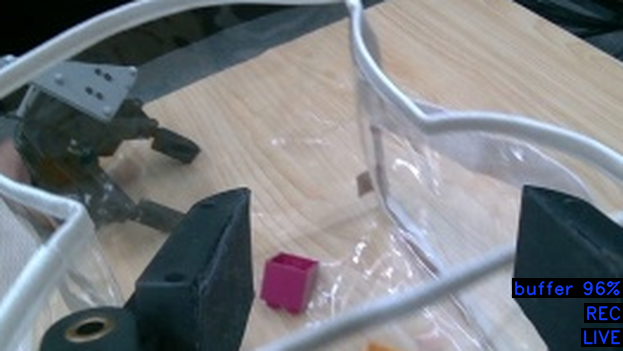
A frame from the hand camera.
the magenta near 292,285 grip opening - 3.5 cm
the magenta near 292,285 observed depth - 35.7 cm
